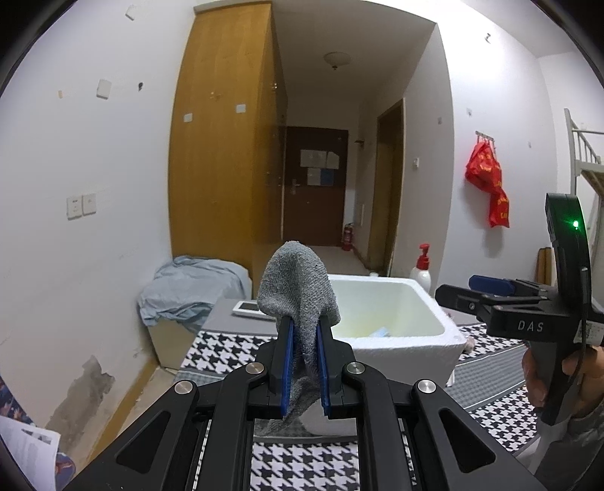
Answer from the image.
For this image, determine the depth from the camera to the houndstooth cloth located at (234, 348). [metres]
approx. 0.41 m
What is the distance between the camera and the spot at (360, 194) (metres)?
approx. 3.41 m
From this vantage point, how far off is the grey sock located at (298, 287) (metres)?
approx. 0.11 m
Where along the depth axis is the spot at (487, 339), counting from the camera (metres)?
approx. 0.41 m
